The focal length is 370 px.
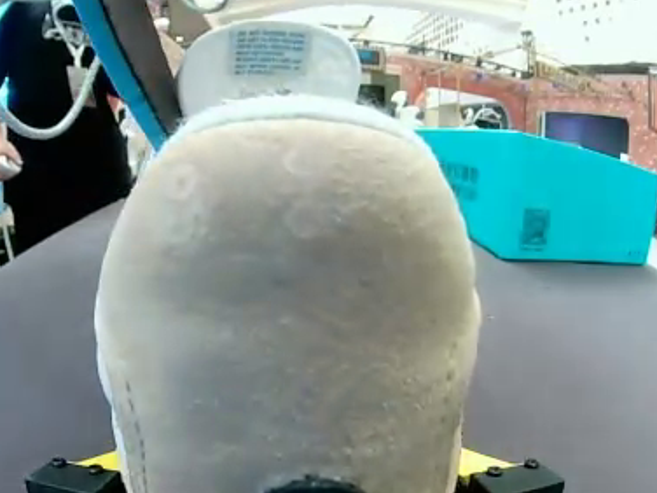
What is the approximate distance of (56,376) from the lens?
0.16 metres

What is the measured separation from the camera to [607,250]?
0.39 m

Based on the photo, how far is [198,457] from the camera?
1.92 inches

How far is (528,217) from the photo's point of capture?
0.36m

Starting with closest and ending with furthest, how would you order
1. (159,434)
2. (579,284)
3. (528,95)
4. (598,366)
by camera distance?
(159,434) → (598,366) → (579,284) → (528,95)

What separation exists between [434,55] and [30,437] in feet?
24.48

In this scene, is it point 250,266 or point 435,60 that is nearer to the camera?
point 250,266

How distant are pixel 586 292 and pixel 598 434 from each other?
0.703 ft

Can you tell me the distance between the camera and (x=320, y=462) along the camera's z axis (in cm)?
5.0

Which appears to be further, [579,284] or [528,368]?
[579,284]

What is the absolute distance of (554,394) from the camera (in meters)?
0.16

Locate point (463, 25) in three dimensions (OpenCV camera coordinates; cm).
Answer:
(261.6, -432.2, 579.5)

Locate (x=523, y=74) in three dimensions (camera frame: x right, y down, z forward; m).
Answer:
(3.513, -3.243, 5.476)

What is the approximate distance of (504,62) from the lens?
559.7cm

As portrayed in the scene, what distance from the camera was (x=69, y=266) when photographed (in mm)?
352

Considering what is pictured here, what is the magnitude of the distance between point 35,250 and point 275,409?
1.896ft

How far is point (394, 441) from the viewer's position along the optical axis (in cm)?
5.3

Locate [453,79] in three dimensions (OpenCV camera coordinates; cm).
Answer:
(232.8, -316.7, 609.3)

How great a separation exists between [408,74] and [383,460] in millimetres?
7321

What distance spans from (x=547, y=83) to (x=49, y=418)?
7187mm

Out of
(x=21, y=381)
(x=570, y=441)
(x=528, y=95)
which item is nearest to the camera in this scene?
(x=570, y=441)

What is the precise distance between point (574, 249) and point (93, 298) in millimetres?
521

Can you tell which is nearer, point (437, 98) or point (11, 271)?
point (11, 271)
